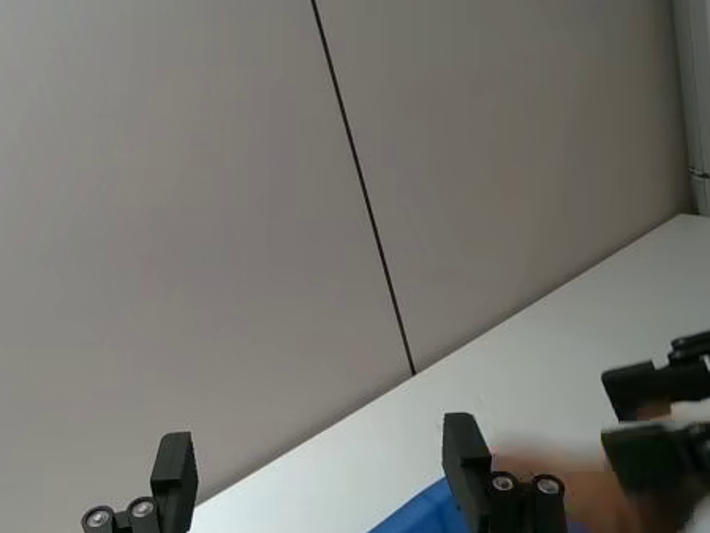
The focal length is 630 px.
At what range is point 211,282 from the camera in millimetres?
498

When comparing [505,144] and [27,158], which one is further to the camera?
[505,144]

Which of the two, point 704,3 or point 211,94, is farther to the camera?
point 704,3

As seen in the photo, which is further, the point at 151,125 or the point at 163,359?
the point at 163,359

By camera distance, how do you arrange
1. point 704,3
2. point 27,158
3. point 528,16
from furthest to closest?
point 704,3, point 528,16, point 27,158

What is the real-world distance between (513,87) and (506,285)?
0.204 m

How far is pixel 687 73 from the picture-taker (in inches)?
28.86

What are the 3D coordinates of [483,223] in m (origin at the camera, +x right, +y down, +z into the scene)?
(0.128, -0.044, 0.643)

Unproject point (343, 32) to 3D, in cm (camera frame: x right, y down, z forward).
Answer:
(-0.9, -19.8, 51.8)

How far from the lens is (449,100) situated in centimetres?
59.0

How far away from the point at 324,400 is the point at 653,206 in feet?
1.579

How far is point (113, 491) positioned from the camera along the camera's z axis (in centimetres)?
48.7

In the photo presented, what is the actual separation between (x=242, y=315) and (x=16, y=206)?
0.195 meters

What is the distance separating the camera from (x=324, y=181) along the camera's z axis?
536mm

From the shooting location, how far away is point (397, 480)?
50.0cm

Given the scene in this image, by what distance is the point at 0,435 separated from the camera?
432 mm

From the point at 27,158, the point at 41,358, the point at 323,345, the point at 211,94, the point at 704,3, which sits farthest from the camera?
the point at 704,3

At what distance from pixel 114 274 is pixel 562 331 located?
426 millimetres

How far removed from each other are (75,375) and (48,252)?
0.096 m

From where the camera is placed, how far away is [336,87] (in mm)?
526

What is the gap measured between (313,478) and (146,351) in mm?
173

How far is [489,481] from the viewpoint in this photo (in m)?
0.172

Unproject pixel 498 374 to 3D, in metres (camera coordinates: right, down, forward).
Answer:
(0.132, 0.099, 0.595)
